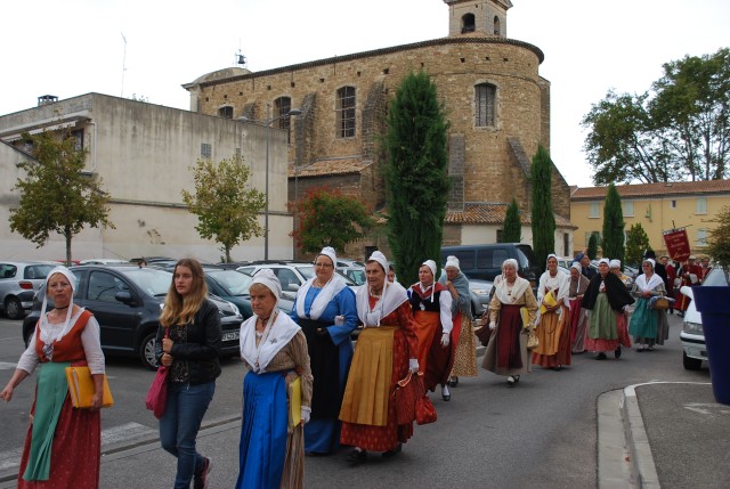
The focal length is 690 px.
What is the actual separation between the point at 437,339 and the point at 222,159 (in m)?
28.7

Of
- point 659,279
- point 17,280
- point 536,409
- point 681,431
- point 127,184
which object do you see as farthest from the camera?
point 127,184

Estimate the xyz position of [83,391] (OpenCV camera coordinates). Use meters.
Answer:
(-1.74, 0.91, 4.29)

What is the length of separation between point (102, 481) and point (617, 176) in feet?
180

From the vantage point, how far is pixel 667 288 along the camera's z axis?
70.3 feet

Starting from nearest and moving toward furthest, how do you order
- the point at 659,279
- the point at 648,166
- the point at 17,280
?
1. the point at 659,279
2. the point at 17,280
3. the point at 648,166

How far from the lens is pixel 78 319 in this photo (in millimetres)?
4438

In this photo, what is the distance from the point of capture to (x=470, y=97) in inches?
1682

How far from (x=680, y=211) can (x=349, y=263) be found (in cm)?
4149

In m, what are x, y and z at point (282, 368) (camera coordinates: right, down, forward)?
(-0.53, 0.80, 4.45)

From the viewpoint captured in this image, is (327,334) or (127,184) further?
(127,184)

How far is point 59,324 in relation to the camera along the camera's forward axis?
445 cm

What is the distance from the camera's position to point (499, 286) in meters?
10.2

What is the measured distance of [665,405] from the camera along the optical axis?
7895 millimetres

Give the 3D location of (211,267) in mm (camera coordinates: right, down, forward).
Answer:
(-3277, 487, 14844)

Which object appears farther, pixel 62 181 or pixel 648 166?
pixel 648 166

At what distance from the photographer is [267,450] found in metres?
4.27

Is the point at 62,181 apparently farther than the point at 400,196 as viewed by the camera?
Yes

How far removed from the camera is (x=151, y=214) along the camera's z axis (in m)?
31.8

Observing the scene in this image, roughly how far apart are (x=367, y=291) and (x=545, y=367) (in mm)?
6343

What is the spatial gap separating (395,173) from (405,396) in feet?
32.0

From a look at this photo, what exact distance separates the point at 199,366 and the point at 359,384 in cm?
185

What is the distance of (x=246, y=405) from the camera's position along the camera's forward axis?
448 cm
